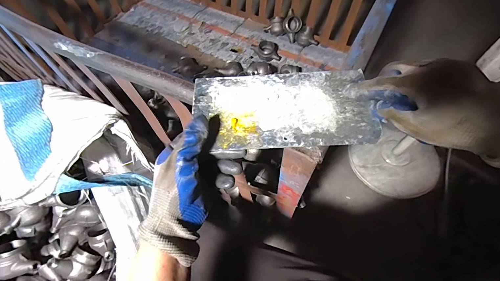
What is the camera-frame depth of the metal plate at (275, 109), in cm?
32.4
